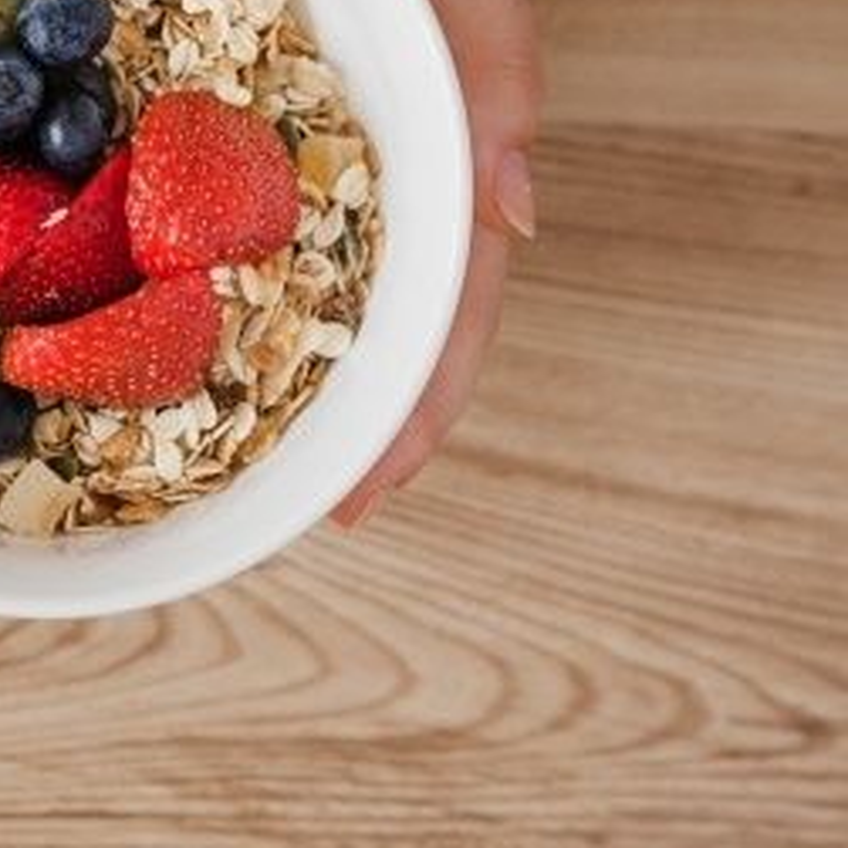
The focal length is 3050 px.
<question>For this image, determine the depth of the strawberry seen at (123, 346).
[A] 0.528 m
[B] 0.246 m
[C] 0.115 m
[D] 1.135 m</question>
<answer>[A] 0.528 m</answer>
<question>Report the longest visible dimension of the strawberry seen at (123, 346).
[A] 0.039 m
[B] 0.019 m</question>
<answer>[A] 0.039 m</answer>
